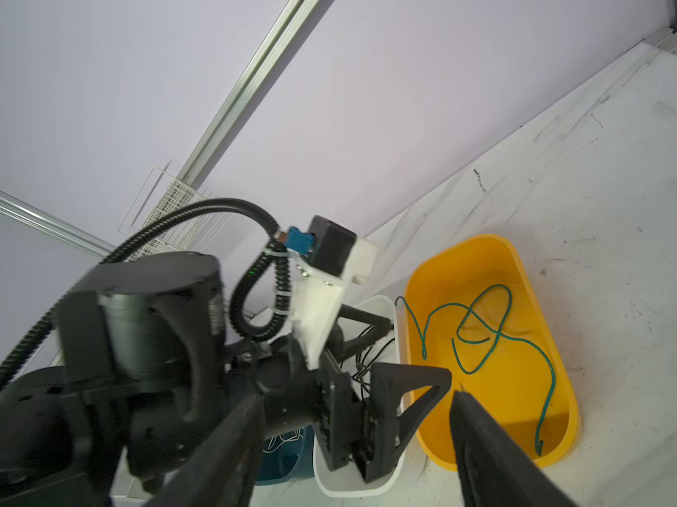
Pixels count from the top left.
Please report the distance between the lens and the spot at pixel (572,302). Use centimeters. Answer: approx. 31.3 cm
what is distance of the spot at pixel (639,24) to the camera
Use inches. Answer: approx. 15.7 in
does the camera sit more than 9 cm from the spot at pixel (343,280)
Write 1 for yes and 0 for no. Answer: 1
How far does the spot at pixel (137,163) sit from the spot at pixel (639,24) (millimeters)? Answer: approx. 928 mm
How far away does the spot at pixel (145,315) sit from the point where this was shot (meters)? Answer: approx. 0.135 m
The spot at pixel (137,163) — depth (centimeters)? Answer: approx. 63.1 cm
